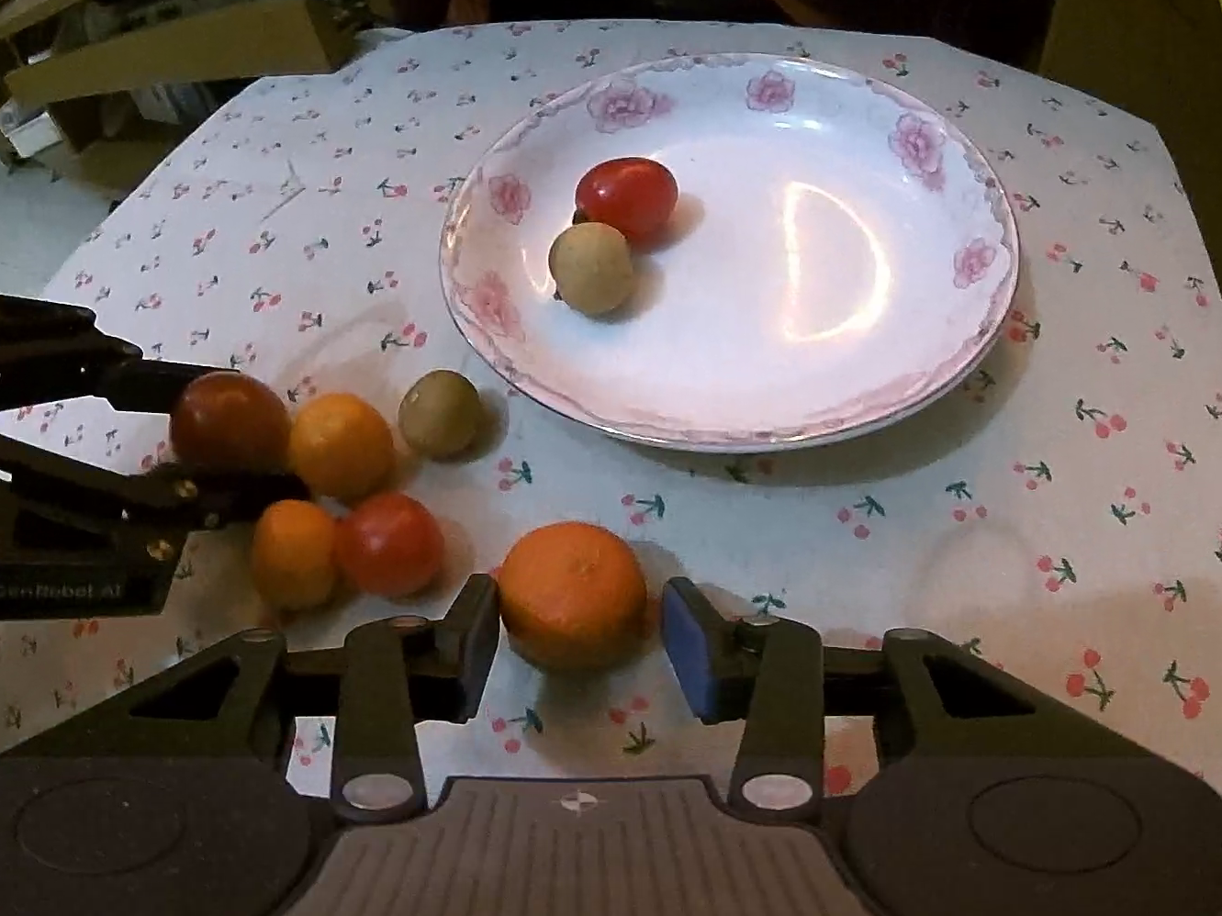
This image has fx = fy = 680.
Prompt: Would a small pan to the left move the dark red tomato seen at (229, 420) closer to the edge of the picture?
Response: no

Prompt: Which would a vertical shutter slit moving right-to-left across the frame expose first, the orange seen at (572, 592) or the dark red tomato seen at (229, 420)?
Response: the orange

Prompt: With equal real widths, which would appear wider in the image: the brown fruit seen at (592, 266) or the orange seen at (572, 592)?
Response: the orange

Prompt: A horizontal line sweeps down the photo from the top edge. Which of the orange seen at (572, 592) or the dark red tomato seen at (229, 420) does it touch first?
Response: the dark red tomato

